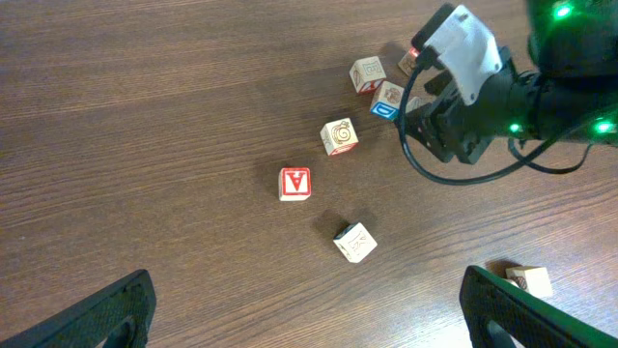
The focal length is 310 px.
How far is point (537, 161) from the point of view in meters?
0.436

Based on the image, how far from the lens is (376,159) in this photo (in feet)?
1.271

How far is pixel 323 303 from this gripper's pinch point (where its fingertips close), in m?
0.260

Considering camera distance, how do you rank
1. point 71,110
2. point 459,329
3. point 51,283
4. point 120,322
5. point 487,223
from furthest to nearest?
point 487,223 > point 459,329 > point 71,110 > point 51,283 > point 120,322

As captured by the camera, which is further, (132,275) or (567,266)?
(567,266)

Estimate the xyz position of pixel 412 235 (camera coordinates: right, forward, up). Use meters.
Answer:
(0.123, 0.372, -0.072)

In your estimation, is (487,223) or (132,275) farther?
(487,223)

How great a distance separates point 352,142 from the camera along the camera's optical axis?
0.352 metres

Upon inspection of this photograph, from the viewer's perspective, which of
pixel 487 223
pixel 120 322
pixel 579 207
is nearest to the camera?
pixel 120 322

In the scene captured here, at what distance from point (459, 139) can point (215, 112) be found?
261mm

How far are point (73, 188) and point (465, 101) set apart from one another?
1.275 ft

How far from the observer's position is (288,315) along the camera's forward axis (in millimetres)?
323

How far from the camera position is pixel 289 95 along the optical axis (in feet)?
1.265

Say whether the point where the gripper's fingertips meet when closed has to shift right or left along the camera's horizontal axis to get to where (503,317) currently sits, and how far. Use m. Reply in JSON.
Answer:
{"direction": "right", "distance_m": 0.048}

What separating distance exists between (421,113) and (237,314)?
0.273m

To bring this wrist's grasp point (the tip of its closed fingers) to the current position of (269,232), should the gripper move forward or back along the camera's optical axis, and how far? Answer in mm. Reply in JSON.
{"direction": "forward", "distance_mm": 245}

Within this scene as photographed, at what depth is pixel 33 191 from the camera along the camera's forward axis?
30.5 centimetres

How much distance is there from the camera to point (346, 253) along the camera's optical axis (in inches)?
13.15

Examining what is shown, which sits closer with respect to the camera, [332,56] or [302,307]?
[302,307]

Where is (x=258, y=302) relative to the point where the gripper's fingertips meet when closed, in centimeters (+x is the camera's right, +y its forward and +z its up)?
(-5.2, 22.6, -9.7)

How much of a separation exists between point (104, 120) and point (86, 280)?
16.5cm

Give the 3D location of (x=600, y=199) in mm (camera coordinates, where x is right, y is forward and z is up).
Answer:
(413, 441, -36)

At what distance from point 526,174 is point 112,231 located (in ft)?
1.679

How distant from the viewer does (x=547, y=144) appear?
246 mm

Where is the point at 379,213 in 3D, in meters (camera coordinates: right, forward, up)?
(0.083, 0.371, -0.046)

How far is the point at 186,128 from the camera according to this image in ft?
1.151

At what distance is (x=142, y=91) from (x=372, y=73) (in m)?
0.267
